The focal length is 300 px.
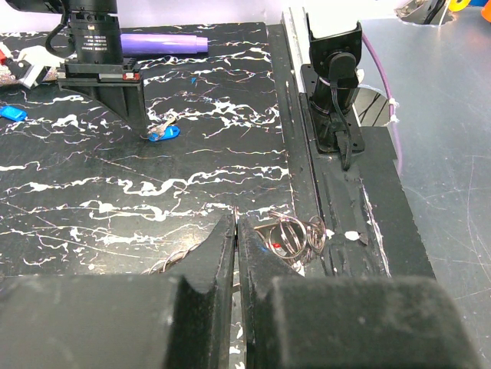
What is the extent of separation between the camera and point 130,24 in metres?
0.633

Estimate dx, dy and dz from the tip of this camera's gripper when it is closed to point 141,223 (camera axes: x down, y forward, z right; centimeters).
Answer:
(2.9, 24.2, -12.6)

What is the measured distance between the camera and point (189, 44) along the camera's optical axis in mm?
554

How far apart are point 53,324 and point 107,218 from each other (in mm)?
398

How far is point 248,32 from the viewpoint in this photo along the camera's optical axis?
1.998ft

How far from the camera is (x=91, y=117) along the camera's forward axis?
0.491 m

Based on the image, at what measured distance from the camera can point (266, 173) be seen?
0.430 meters

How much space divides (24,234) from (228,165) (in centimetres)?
28.5

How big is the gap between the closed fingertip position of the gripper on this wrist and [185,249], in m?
0.241

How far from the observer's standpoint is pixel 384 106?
49.9 centimetres

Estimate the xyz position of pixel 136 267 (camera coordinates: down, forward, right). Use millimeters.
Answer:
(97, 362, -124)

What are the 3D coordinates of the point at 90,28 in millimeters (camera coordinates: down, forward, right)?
(-180, 339, -170)

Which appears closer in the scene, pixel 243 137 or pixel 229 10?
pixel 243 137

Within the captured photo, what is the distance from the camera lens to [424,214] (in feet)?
1.295

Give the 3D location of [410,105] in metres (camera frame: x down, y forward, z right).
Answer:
(-0.136, 0.499, 0.287)

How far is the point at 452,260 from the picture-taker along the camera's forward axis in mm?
363

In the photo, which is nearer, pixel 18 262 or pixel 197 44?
pixel 18 262

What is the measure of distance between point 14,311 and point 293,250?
1.185ft

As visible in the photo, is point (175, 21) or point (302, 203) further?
point (175, 21)

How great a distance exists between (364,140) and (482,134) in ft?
0.619

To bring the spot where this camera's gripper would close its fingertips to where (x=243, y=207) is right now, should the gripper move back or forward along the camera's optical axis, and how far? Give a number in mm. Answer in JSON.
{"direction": "forward", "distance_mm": 253}

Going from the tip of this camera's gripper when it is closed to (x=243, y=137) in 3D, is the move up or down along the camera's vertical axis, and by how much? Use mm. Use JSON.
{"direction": "up", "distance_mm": 95}

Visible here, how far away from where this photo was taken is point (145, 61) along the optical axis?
563 mm

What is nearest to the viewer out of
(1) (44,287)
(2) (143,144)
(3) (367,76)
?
(1) (44,287)

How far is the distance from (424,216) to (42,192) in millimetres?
522

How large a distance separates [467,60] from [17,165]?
794 millimetres

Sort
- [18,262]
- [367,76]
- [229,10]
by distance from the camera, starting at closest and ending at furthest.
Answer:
[18,262], [367,76], [229,10]
